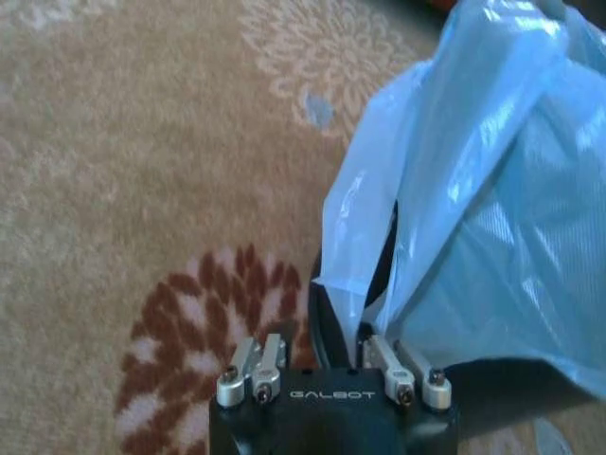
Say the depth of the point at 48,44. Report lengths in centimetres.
~37.5cm.
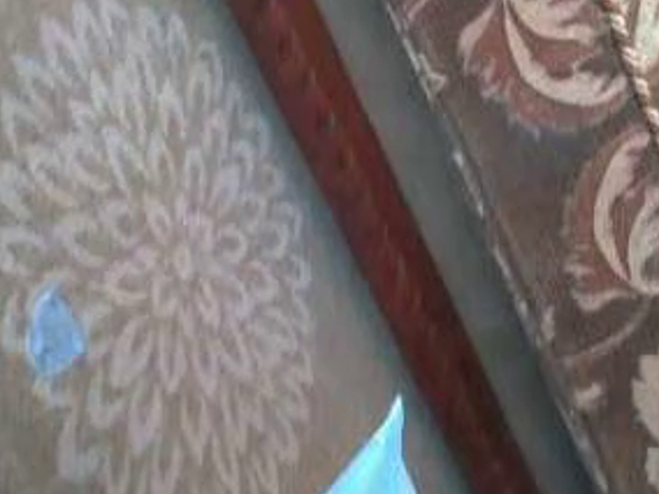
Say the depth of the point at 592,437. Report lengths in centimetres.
~82.0cm.
